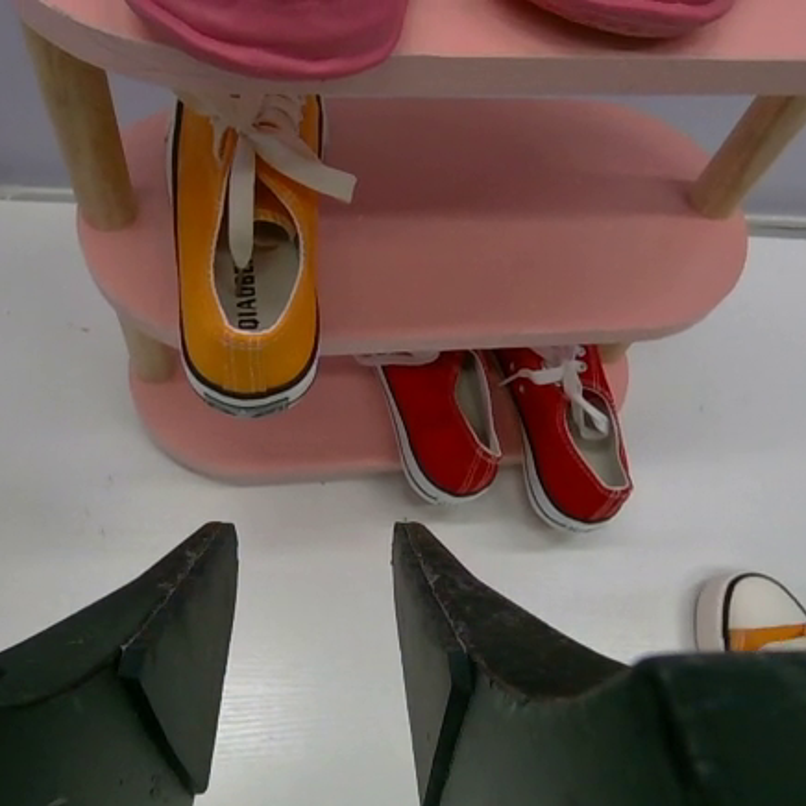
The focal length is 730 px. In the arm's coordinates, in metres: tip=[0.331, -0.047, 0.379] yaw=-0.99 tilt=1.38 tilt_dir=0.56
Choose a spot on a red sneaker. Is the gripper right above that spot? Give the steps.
Red sneaker: pixel (437, 392)
Going straight down, the gripper lands at: (283, 738)
Error right in the image: about 0.099 m
Error up in the image: about 0.218 m
Image right, in the arm's axes = (cos(yaw), sin(yaw)) = (cos(-0.99), sin(-0.99)) = (0.549, -0.836)
Image up, in the arm's axes = (-sin(yaw), cos(yaw)) = (0.836, 0.549)
Move = error right * image right + error up * image up = 0.099 * (0.549, -0.836) + 0.218 * (0.836, 0.549) = (0.237, 0.037) m
Goal = tip + move = (0.331, -0.047) + (0.237, 0.037) = (0.568, -0.010) m
Distance to move = sqrt(0.237^2 + 0.037^2) = 0.240 m
Lined up (within 0.02 m)? 0.240 >= 0.02, so no
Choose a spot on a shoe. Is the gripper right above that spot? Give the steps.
Shoe: pixel (577, 463)
Going straight down, the gripper lands at: (283, 738)
Error right in the image: about 0.186 m
Error up in the image: about 0.160 m
Image right, in the arm's axes = (cos(yaw), sin(yaw)) = (cos(-0.99), sin(-0.99)) = (0.549, -0.836)
Image up, in the arm's axes = (-sin(yaw), cos(yaw)) = (0.836, 0.549)
Move = error right * image right + error up * image up = 0.186 * (0.549, -0.836) + 0.160 * (0.836, 0.549) = (0.236, -0.068) m
Goal = tip + move = (0.331, -0.047) + (0.236, -0.068) = (0.567, -0.115) m
Distance to move = sqrt(0.236^2 + (-0.068)^2) = 0.246 m
Lined up (within 0.02 m)? 0.246 >= 0.02, so no
